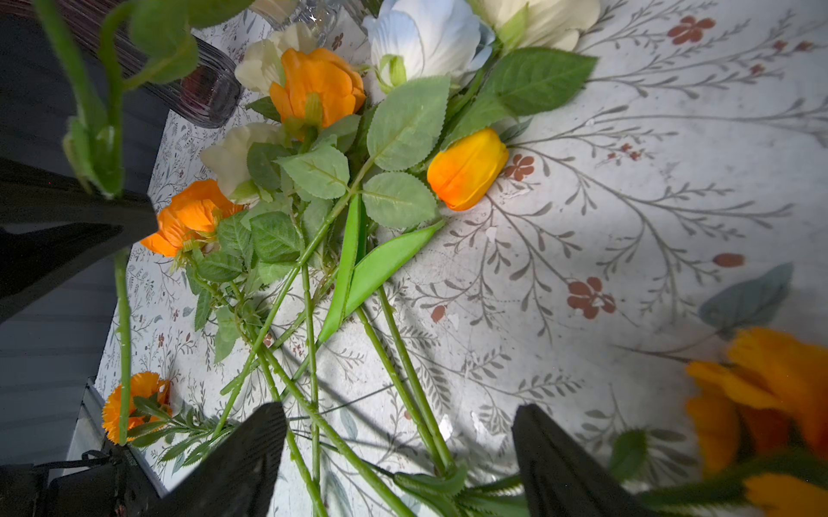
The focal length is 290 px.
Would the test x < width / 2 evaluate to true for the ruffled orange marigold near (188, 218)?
yes
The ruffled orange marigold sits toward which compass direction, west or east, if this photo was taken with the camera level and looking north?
west
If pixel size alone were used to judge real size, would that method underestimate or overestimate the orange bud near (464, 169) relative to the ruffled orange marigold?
overestimate
